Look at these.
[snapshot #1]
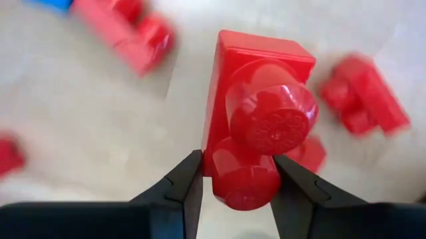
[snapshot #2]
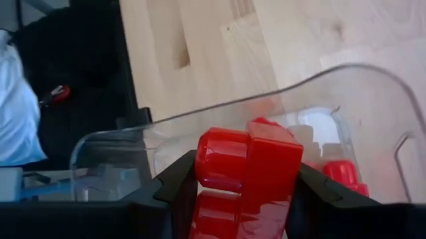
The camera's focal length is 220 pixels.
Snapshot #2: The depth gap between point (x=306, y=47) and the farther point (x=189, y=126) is 4.6 centimetres.
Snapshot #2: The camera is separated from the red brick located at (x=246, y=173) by 8.0 centimetres.
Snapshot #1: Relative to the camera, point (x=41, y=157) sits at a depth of 23.0 centimetres.
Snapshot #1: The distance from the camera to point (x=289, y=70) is 7.4 centimetres.
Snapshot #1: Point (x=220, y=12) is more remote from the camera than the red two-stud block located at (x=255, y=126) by 10.4 centimetres.
